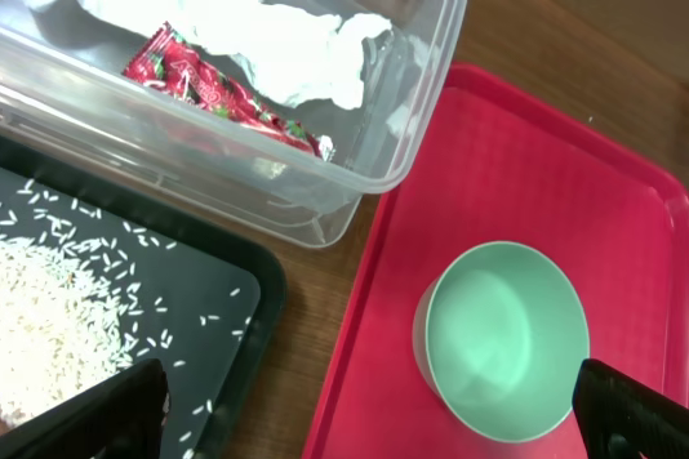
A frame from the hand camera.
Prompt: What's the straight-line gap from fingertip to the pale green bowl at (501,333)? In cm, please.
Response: Approximately 23.3 cm

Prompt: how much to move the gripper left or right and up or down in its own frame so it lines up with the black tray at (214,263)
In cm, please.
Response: 9.7 cm left, 5.6 cm down

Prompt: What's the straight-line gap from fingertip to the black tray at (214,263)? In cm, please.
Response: Approximately 18.5 cm

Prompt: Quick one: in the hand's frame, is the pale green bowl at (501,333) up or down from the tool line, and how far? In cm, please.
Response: 12.8 cm down

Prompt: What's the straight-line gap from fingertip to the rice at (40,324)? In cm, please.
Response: Approximately 21.2 cm

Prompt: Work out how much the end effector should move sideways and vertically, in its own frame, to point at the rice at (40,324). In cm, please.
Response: 17.4 cm left, 6.6 cm down

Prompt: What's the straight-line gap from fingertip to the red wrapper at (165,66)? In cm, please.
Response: Approximately 24.0 cm

